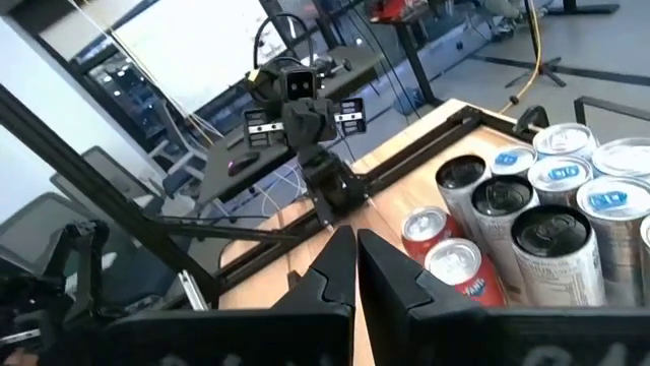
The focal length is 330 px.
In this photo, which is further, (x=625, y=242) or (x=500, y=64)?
(x=500, y=64)

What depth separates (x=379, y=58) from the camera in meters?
1.071

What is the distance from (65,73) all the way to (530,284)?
3.818 meters

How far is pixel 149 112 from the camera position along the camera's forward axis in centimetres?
323.0

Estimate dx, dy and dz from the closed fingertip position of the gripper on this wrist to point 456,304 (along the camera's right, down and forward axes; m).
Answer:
(0.012, 0.004, -0.050)

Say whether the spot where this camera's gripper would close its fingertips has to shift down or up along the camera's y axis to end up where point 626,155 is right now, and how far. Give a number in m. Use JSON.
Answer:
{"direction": "up", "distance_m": 0.045}

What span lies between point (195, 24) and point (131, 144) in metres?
1.314

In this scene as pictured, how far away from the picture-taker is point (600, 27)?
2331 millimetres

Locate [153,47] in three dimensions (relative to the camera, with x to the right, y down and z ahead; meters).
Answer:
(-1.536, -1.171, 2.822)

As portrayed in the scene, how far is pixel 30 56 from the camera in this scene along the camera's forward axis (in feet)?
8.956

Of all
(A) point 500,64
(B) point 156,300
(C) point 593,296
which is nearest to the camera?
(C) point 593,296

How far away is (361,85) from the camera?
107.5 centimetres

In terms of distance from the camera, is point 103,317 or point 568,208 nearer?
point 568,208

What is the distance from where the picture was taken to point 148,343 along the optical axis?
3.5 centimetres

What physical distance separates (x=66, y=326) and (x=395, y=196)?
0.744 meters

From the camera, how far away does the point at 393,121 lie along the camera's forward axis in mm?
2848

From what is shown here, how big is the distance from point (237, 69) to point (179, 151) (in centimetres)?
93.1

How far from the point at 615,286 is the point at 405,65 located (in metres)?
3.443

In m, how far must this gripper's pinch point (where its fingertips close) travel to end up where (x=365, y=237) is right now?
0.015

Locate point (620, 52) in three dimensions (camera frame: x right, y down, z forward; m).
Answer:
(1.786, -0.807, 2.021)

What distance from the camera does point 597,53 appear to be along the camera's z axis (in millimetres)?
2126

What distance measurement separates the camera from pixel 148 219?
2.112 ft

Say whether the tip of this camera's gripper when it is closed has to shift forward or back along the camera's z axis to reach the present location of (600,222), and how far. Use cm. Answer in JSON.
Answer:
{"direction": "forward", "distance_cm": 15.4}

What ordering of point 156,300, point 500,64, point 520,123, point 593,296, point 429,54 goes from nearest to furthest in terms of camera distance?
point 593,296
point 520,123
point 156,300
point 500,64
point 429,54

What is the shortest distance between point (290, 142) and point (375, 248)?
15.47 inches

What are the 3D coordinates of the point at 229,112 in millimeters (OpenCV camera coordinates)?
(-992, -682, 3182)

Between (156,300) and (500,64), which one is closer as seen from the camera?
(156,300)
